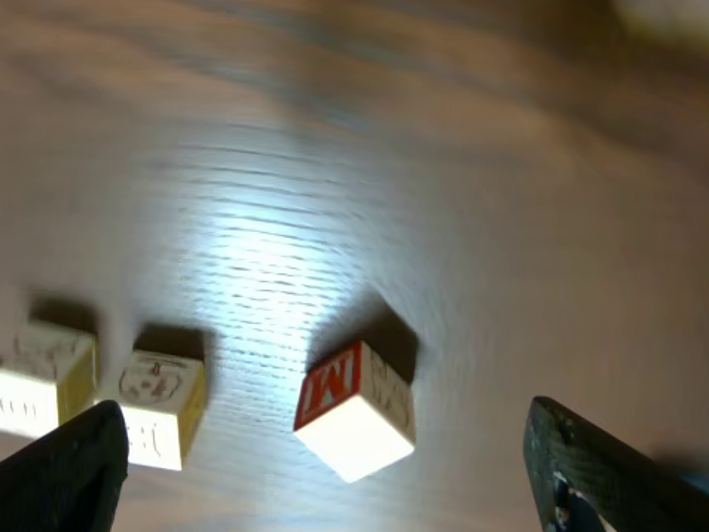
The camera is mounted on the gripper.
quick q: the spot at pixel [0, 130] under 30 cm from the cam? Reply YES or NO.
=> YES
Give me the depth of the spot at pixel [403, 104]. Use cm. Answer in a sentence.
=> The spot at pixel [403, 104] sits about 14.4 cm away.
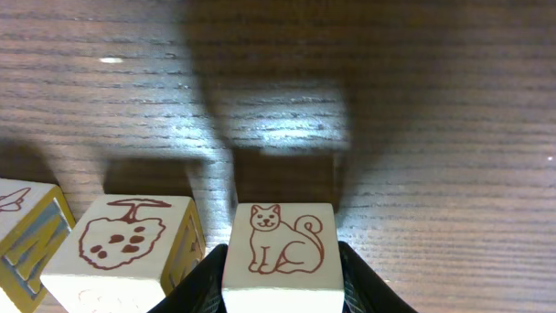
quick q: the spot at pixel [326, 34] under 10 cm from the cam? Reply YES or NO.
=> YES
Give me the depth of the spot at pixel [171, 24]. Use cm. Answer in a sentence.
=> The spot at pixel [171, 24] sits about 6.6 cm away.
